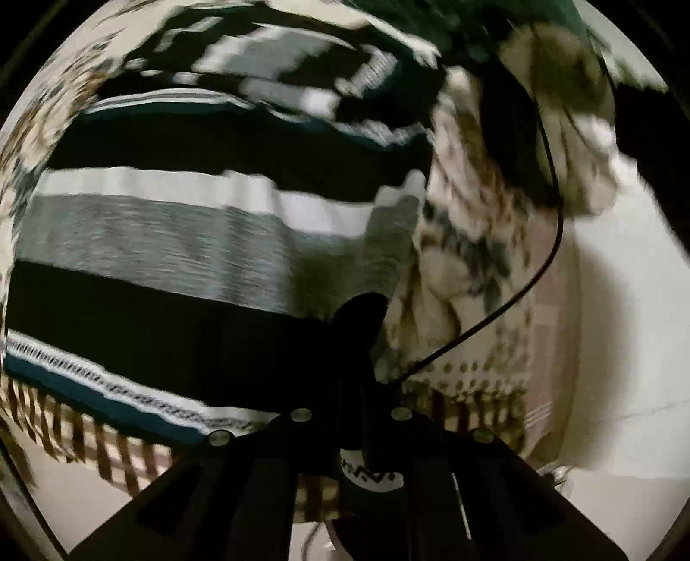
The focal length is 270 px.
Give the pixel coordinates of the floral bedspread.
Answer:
(469, 241)

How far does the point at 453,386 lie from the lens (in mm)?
247

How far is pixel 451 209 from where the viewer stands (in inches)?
10.32

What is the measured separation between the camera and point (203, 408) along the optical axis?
6.12 inches

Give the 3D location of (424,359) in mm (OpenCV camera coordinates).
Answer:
(72, 64, 237)

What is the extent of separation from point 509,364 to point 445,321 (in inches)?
5.17

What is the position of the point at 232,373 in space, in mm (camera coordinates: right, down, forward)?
(-81, 57, 166)

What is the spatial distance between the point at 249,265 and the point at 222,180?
6.9 centimetres

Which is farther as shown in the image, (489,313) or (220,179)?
(489,313)

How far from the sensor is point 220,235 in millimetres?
166

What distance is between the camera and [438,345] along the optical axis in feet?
0.791

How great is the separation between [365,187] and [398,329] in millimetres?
125

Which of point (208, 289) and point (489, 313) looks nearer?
point (208, 289)

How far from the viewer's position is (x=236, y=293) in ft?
0.559

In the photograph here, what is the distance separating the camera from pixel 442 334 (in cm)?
24.3

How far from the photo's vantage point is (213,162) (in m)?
0.166

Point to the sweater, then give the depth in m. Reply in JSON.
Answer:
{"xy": [180, 241], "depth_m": 0.157}

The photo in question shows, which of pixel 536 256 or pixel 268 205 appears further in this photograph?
pixel 536 256

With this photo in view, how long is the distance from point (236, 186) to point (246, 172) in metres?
0.014
